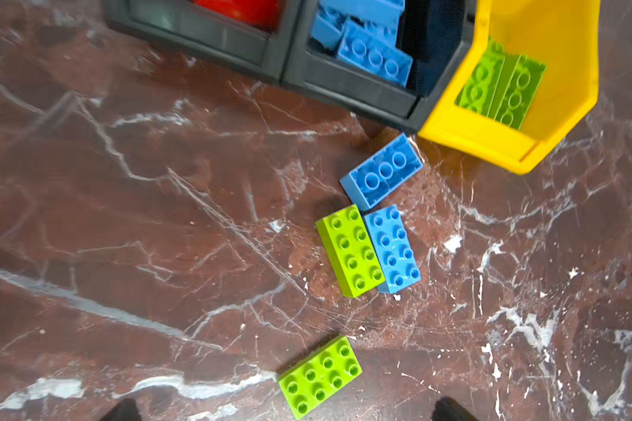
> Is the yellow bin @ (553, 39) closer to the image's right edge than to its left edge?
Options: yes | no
yes
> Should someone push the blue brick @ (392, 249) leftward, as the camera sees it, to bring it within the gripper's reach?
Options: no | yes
yes
